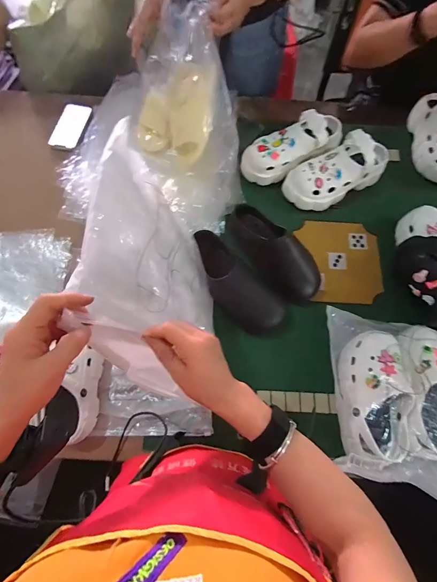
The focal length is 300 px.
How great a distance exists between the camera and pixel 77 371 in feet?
1.861

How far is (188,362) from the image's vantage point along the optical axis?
0.319 meters

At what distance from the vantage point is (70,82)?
915 mm

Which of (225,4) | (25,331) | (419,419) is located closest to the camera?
(25,331)

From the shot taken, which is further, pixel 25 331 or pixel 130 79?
pixel 130 79

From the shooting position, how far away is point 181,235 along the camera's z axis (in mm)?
512

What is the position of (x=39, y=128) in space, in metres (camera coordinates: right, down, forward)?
(-0.514, -0.467, 0.853)

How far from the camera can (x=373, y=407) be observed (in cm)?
54.3

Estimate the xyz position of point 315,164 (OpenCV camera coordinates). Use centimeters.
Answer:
(23.8, -30.9, 72.6)

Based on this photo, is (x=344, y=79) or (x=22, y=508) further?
(x=344, y=79)

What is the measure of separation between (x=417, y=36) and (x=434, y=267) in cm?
57.2

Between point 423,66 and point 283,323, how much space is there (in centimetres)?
104.7

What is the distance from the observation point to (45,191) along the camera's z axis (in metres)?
0.850

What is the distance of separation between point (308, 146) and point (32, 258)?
0.709m

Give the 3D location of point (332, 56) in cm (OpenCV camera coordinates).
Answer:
(43.7, -89.7, 113.9)

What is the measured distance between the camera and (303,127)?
75.8 cm

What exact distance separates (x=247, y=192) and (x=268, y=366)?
46.1 cm

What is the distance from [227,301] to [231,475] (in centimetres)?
31.2

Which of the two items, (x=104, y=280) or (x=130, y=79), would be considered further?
(x=130, y=79)

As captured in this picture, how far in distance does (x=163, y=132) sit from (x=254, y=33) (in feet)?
1.207

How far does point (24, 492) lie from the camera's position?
570 mm

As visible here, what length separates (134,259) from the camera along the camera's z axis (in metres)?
0.403

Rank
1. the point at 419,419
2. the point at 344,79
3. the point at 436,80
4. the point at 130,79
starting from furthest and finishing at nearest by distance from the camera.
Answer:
the point at 344,79 > the point at 436,80 > the point at 130,79 > the point at 419,419
